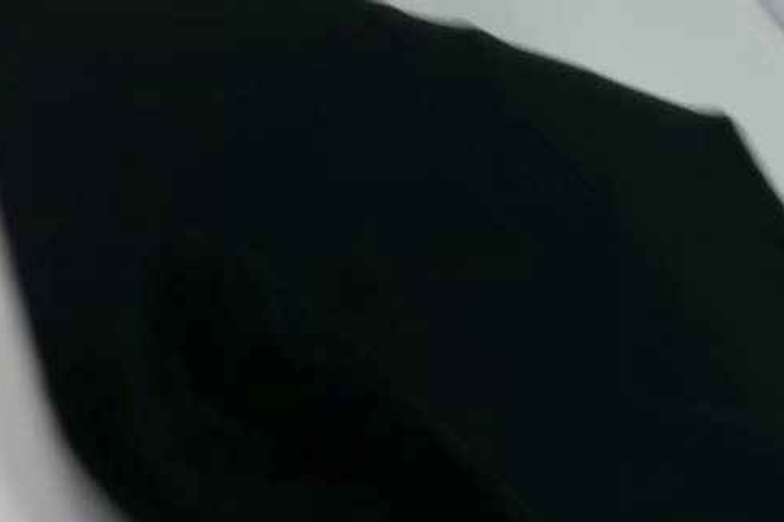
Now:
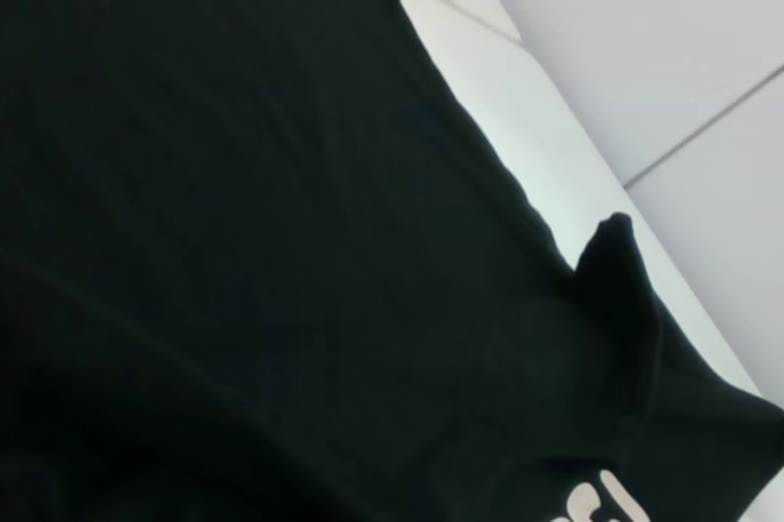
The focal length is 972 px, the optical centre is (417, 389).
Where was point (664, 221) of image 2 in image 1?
out of view
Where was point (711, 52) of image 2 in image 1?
out of view
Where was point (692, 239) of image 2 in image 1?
out of view
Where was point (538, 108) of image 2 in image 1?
out of view
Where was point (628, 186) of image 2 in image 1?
out of view
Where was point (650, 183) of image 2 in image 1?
out of view
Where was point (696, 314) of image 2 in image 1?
out of view
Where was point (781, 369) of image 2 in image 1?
out of view
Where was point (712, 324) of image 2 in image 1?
out of view
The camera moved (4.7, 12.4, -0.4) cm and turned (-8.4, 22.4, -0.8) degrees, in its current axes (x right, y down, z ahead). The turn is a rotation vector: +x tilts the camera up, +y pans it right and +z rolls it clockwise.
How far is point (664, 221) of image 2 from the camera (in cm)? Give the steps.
Match in image 1: out of view, so can't triangulate
Depth by eye ≈ 93.5 cm
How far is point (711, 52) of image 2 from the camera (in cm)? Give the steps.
Match in image 1: out of view, so can't triangulate
Depth by eye ≈ 89.6 cm
